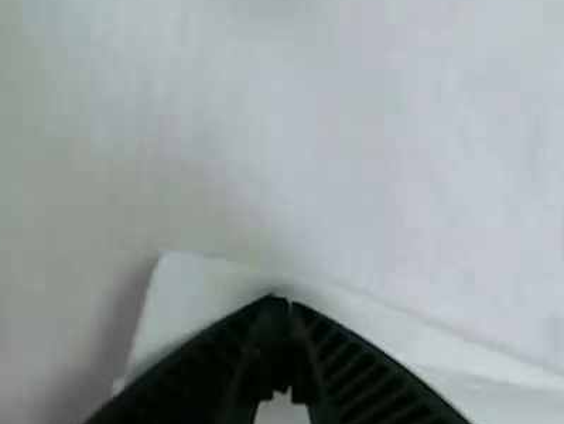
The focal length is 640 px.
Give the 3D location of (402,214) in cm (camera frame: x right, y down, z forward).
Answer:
(2.4, 0.0, 12.8)

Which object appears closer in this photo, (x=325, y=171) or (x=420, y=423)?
(x=420, y=423)

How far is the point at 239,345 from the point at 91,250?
40mm

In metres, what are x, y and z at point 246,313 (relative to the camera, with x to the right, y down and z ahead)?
(-0.007, 0.020, 0.123)

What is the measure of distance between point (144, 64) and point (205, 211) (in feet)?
0.104

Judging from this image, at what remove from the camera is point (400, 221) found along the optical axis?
0.128 meters

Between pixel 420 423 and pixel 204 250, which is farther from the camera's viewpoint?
pixel 204 250

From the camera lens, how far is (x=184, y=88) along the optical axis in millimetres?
130

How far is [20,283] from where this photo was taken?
134mm

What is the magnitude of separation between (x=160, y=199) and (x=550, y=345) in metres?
0.085

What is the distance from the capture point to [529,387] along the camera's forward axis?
0.127 metres

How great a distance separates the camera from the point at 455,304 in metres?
0.128

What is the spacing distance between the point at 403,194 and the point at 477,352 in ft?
0.117

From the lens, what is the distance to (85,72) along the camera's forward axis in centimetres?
13.1

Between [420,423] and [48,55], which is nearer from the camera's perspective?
[420,423]

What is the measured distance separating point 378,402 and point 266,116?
6.0 centimetres

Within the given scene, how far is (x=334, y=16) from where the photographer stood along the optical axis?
0.127m

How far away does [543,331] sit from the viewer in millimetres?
127

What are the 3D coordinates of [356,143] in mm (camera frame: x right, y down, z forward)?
(15, -14, 128)

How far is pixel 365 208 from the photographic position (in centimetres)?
12.9

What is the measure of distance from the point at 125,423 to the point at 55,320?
47 mm
